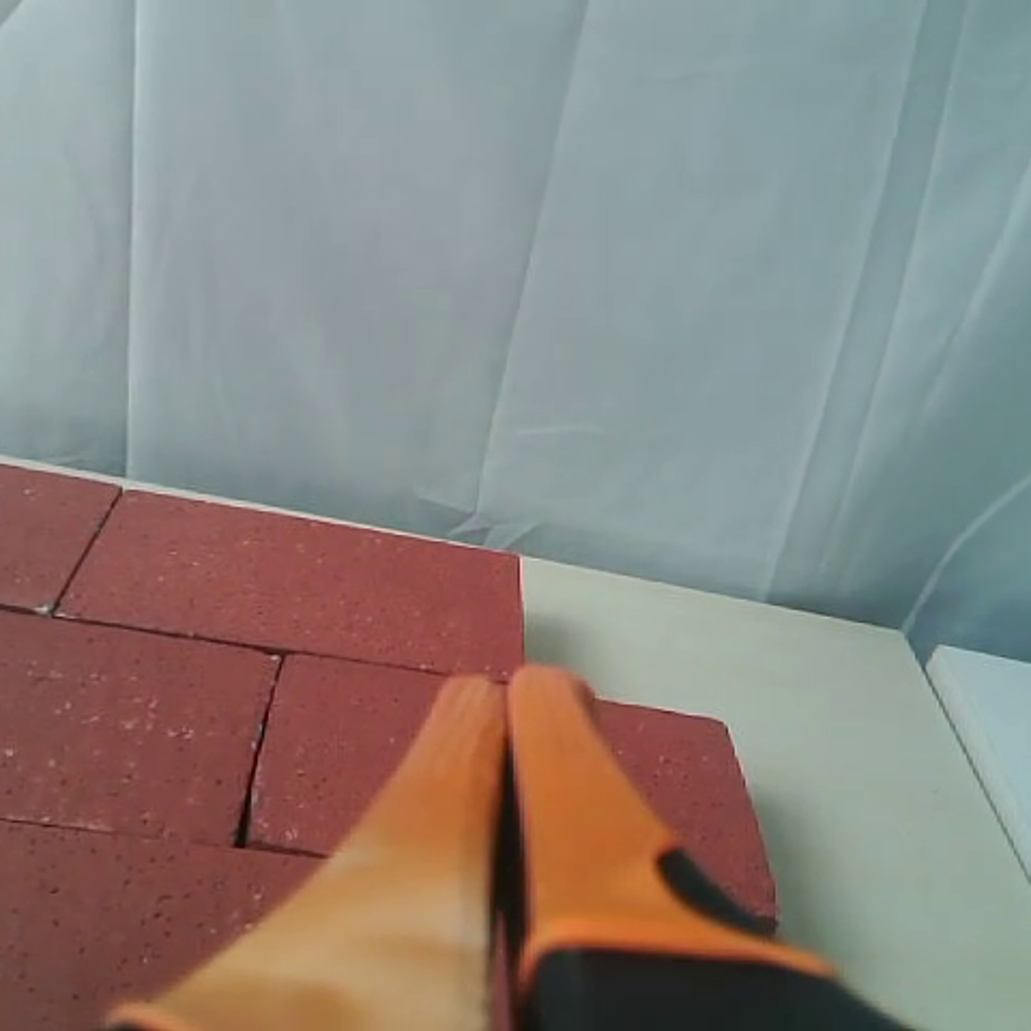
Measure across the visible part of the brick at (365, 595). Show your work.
Real span ≈ 23.3 cm
Opposite edges: (90, 552), (521, 620)
Apparent span = √((521 − 90)² + (620 − 552)²) = 436 px
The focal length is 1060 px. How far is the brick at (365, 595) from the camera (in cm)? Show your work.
Depth = focal length × real span / apparent span = 1060 × 23.3 / 436 = 56.6 cm
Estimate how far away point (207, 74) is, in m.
0.603
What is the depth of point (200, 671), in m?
0.509
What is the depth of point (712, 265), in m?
0.640
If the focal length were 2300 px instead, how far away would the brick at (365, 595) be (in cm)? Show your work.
Depth = focal length × real span / apparent span = 2300 × 23.3 / 436 = 122.9 cm
